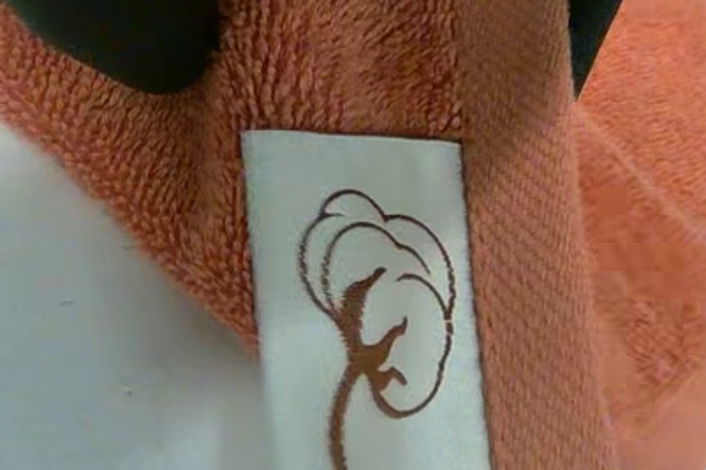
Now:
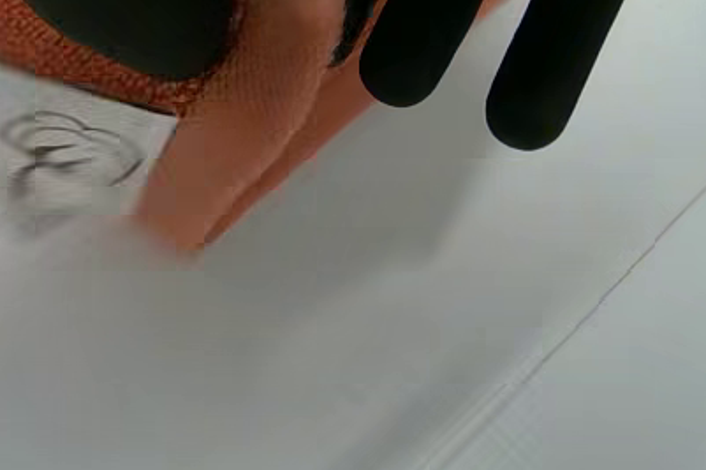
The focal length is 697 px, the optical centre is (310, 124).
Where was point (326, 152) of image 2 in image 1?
out of view
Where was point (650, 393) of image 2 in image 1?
out of view
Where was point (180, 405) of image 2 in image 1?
out of view
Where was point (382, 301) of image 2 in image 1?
out of view
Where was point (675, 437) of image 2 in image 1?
out of view
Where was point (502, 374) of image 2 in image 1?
out of view
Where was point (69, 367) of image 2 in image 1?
out of view
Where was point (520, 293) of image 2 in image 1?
out of view
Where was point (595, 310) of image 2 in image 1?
out of view
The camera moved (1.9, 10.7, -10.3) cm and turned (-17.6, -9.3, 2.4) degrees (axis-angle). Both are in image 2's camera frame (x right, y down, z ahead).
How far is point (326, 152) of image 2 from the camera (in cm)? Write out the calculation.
In image 1: out of view, so can't triangulate
Estimated depth ≈ 18.7 cm
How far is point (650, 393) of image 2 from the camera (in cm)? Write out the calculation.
In image 1: out of view, so can't triangulate
Estimated depth ≈ 19.5 cm
